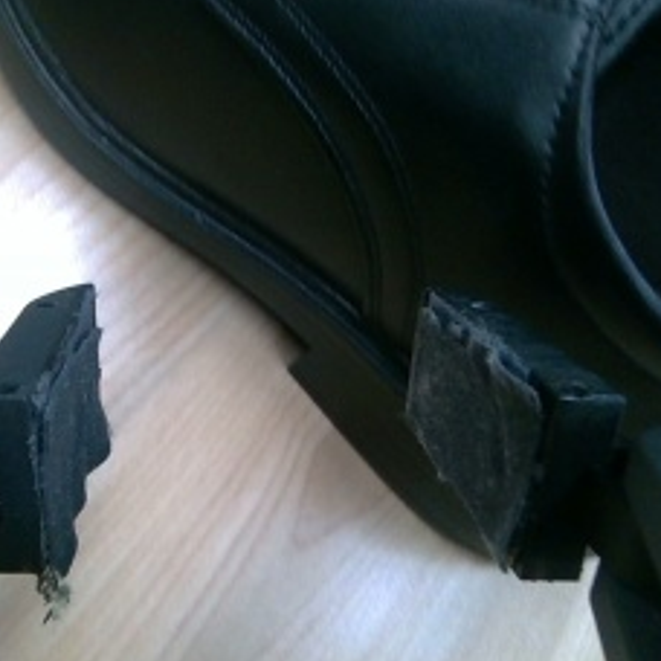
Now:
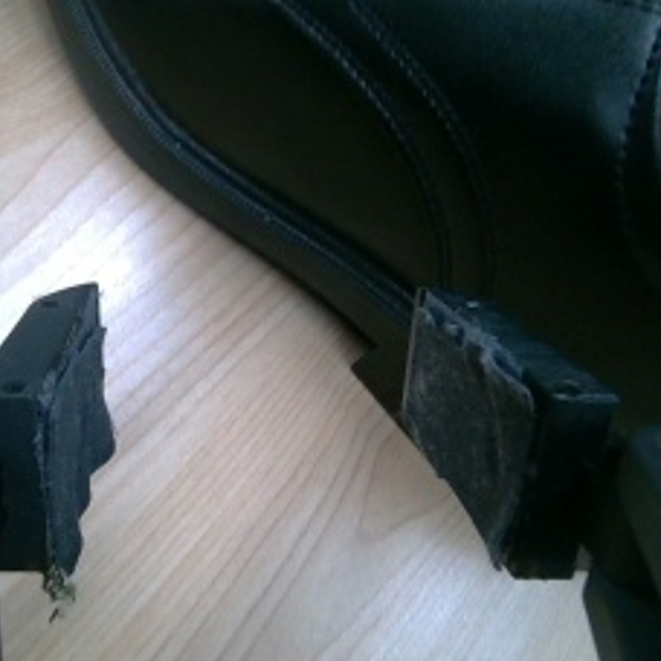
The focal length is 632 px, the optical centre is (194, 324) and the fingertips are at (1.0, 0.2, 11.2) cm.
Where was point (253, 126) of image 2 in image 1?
[181, 122]
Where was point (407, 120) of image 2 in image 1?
[334, 122]
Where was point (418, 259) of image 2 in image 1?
[348, 262]
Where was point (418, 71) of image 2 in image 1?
[345, 71]
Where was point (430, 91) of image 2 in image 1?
[357, 93]
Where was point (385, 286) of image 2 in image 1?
[317, 288]
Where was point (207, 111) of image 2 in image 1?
[133, 105]
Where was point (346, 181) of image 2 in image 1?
[275, 182]
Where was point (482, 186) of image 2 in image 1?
[410, 193]
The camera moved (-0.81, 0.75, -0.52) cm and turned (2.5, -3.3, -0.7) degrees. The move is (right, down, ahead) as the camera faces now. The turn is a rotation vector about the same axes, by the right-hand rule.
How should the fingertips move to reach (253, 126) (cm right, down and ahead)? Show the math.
Match in image 1: (181, 122)
Lens distortion: small
Without the rotation = (181, 122) rotated by (-2.5, 3.3, 0.7) degrees = (220, 152)
Disparity in x = 220 - 253 = -33 px
Pixels from centre = 220 - 194 = 26 px
Depth = (focal length · move right - pixels from centre · move ahead) / disparity = (632 · (-0.81) - 26 · (-0.52)) / (-33) = (-511.92 - (-13.52)) / (-33) = -498.4 / (-33) = 15.1 cm
Right of the camera = (x - centre x) · depth / focal length = (253 - 194) · 15.1 / 632 = 1.4 cm
Down from the camera = (y - centre y) · depth / focal length = (126 - 324) · 15.1 / 632 = -4.7 cm
Offset = (right, down, depth) - fingertips = (1.4, -4.7, 15.1) - (1.0, 0.2, 11.2) = (0.4, -4.9, 3.9) cm
Would closing now pinch that exact spot? no
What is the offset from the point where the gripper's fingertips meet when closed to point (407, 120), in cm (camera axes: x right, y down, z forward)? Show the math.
Match in image 1: (334, 122)
Lens distortion: small
Without the rotation = (334, 122) rotated by (-2.5, 3.3, 0.7) degrees = (373, 151)
Disparity in x = 373 - 407 = -34 px
Pixels from centre = 373 - 194 = 179 px
Depth = (focal length · move right - pixels from centre · move ahead) / disparity = (632 · (-0.81) - 179 · (-0.52)) / (-34) = (-511.92 - (-93.08)) / (-34) = -418.84 / (-34) = 12.3 cm
Right of the camera = (x - centre x) · depth / focal length = (407 - 194) · 12.3 / 632 = 4.1 cm
Down from the camera = (y - centre y) · depth / focal length = (120 - 324) · 12.3 / 632 = -4.0 cm
Offset = (right, down, depth) - fingertips = (4.1, -4.0, 12.3) - (1.0, 0.2, 11.2) = (3.1, -4.2, 1.1) cm
Would closing now pinch that exact spot? no
